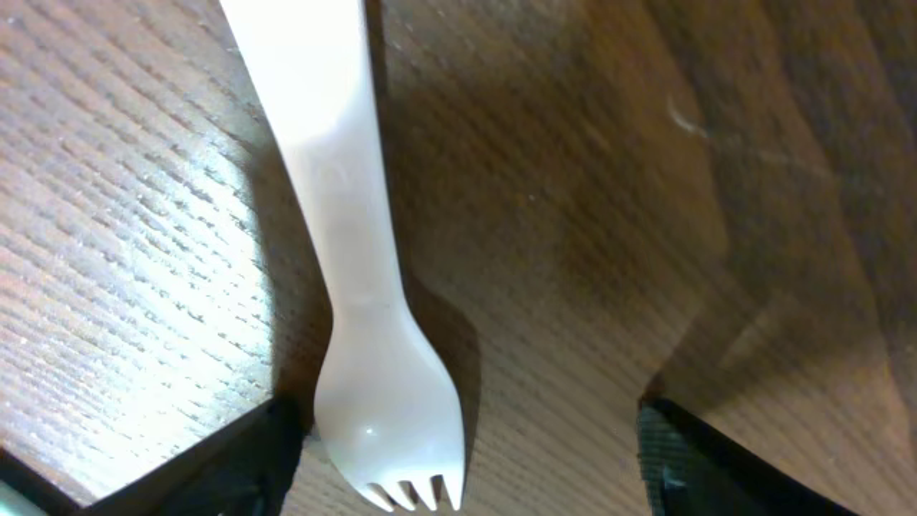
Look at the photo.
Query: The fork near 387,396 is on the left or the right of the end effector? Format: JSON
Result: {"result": "left"}
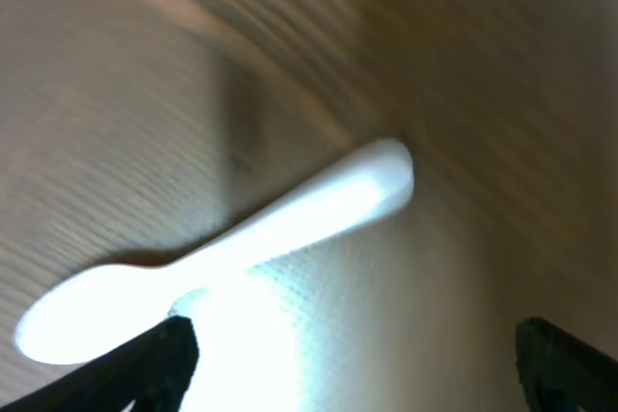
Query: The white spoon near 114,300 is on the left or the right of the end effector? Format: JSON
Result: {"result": "left"}
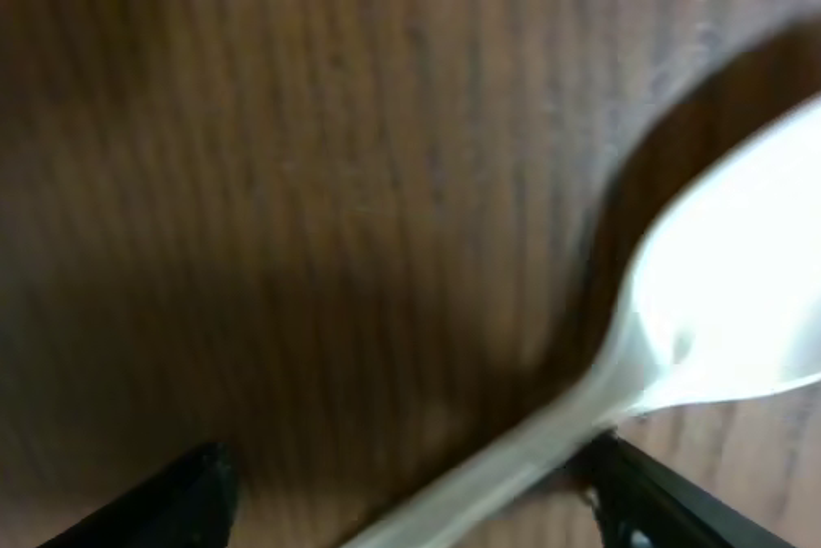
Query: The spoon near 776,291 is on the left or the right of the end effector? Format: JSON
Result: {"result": "right"}
